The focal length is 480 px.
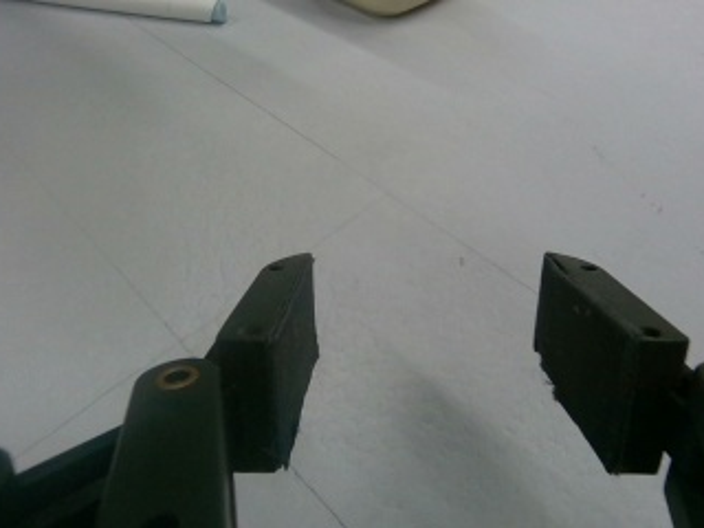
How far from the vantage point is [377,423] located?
13.3 cm

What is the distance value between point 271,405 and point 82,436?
3.49 inches

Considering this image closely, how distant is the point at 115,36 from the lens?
26.5cm

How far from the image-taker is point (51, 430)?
0.134 m

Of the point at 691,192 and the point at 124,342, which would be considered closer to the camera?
the point at 124,342

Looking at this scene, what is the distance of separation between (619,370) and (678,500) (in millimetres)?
19

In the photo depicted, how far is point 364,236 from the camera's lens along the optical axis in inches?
6.88

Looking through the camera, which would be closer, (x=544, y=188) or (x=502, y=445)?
(x=502, y=445)

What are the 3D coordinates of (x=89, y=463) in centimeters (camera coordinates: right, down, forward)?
(-3.3, 2.6, 6.3)

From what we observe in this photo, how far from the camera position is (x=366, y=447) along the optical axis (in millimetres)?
129

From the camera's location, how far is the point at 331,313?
0.509 ft

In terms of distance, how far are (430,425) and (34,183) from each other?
0.572ft

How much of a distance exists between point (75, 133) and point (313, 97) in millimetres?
104

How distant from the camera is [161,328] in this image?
0.500 feet

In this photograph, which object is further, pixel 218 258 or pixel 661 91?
pixel 661 91

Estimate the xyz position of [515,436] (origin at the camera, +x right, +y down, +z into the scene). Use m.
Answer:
(0.046, 0.048, 0.129)

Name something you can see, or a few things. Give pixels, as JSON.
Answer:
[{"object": "cream cup", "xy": [386, 5]}]

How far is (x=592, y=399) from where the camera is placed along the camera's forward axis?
0.078m
